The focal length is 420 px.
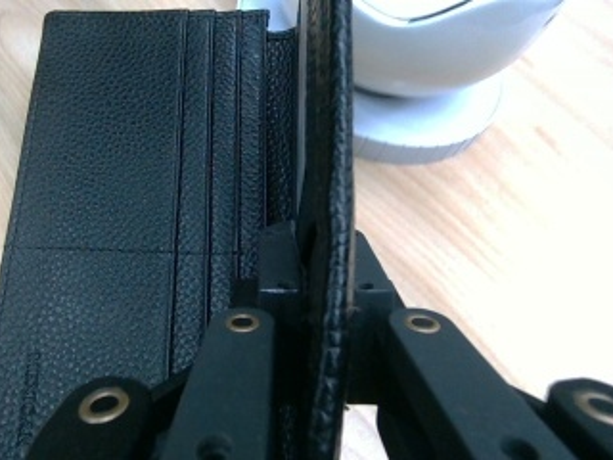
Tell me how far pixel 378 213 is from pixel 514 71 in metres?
0.173

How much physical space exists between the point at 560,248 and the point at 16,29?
0.305 meters

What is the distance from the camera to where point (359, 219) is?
0.202 m

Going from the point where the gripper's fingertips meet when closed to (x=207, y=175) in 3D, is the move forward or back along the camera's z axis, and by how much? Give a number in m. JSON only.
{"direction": "forward", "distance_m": 0.023}

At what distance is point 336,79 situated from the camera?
75mm

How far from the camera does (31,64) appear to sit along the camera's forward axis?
0.634 ft

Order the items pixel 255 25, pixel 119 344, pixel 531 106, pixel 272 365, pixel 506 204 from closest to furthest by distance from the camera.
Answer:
pixel 272 365 → pixel 119 344 → pixel 255 25 → pixel 506 204 → pixel 531 106

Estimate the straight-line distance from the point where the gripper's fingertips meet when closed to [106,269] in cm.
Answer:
5.9

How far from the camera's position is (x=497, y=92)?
26.2 centimetres

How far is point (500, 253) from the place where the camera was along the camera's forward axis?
0.216 m

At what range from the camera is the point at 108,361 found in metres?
0.102

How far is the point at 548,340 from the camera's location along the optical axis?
7.86 inches

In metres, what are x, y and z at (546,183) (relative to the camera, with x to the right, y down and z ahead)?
(0.138, -0.027, 0.252)

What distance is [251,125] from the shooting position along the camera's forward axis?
14.7 cm

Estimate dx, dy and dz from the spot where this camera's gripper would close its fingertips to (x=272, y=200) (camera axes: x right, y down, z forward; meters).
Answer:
(-0.011, -0.016, 0.024)

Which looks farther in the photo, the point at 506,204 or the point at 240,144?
the point at 506,204

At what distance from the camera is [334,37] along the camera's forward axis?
7.6cm

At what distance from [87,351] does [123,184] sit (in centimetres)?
5.4

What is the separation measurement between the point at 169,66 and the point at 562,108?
262mm

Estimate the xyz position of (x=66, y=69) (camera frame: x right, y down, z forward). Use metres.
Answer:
(-0.090, -0.060, 0.148)

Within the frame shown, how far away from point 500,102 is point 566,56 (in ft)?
0.341

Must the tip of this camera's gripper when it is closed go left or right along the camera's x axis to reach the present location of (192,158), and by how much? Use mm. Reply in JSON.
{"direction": "left", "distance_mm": 38}

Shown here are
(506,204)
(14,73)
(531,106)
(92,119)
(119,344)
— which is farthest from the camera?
(531,106)

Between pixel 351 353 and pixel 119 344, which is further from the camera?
pixel 119 344

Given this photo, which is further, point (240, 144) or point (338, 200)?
point (240, 144)

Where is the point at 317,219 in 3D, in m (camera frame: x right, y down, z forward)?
(0.002, -0.002, 0.079)
